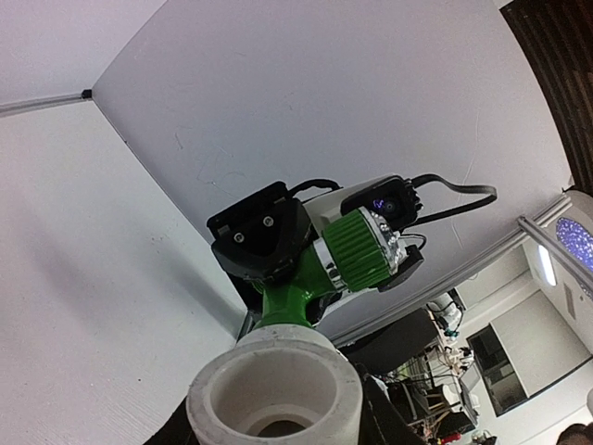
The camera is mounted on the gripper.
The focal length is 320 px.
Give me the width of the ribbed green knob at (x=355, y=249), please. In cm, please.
2.0
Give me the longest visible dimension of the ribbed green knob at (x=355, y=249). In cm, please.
3.5
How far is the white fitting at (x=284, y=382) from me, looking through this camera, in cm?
7.8
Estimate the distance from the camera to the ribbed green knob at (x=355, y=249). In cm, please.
13.8
